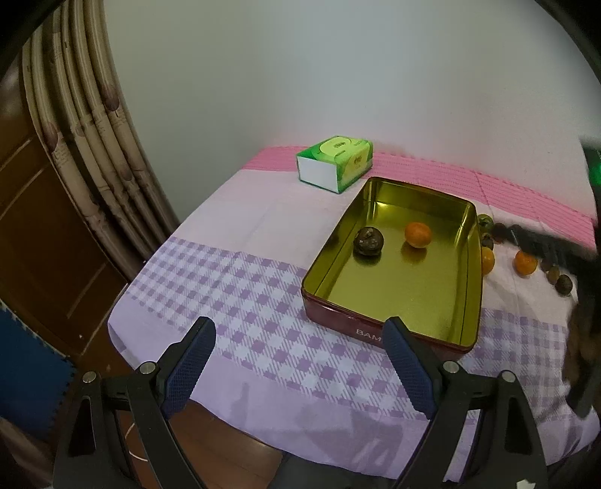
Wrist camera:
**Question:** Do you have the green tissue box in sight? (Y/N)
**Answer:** Y.

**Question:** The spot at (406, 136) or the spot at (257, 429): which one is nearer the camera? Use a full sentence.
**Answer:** For the spot at (406, 136) versus the spot at (257, 429), closer to the camera is the spot at (257, 429).

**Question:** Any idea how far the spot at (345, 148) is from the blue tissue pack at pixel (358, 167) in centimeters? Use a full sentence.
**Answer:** I don't see the blue tissue pack anywhere in the frame.

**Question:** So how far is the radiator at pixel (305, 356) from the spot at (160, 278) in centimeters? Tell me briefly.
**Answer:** This photo doesn't show any radiator.

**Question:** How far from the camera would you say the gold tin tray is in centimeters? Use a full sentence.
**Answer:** Relative to the camera, the gold tin tray sits at a depth of 24.4 centimetres.

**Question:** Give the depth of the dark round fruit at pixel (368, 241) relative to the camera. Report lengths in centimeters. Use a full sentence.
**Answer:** The distance between the lens and the dark round fruit at pixel (368, 241) is 27.5 centimetres.

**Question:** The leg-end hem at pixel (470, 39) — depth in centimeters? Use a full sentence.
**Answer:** I don't see the leg-end hem anywhere in the frame.

